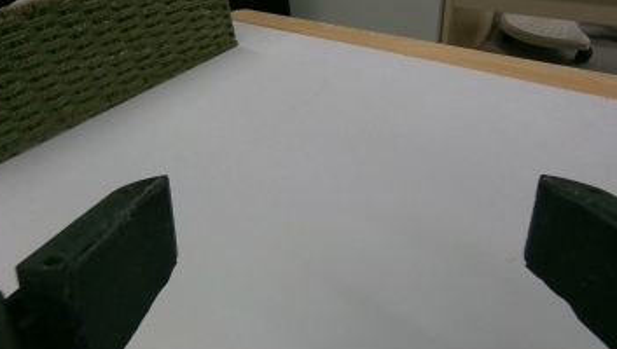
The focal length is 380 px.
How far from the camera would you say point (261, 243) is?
25.0 centimetres

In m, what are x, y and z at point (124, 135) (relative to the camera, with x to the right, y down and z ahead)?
(-0.178, -0.038, 0.371)

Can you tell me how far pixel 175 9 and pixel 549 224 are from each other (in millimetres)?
453

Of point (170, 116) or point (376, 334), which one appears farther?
point (170, 116)

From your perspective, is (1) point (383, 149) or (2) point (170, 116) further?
(2) point (170, 116)

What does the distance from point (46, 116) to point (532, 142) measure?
0.440 meters

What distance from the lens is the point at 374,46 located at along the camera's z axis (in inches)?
20.34

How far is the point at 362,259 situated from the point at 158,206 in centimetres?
17.0

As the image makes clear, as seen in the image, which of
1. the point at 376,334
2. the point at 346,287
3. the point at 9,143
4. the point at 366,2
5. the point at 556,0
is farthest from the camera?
the point at 366,2

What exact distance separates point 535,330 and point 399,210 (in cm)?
10.3

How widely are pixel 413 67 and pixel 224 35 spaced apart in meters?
0.248

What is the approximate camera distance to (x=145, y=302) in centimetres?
7.9

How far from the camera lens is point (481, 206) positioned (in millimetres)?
252

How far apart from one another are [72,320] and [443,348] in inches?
6.87

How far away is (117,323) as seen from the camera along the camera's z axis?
0.070 metres

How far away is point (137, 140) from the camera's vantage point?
0.361 m

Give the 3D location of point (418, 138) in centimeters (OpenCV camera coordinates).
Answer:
(9.3, -3.0, 31.7)

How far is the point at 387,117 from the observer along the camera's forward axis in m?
0.345

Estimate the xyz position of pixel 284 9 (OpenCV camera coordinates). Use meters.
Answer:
(-0.097, -0.660, 1.499)

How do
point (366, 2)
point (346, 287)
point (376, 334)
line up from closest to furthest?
point (376, 334) < point (346, 287) < point (366, 2)

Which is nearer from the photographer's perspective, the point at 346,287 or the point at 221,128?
the point at 346,287

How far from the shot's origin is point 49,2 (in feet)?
1.121

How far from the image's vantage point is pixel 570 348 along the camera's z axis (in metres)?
0.178
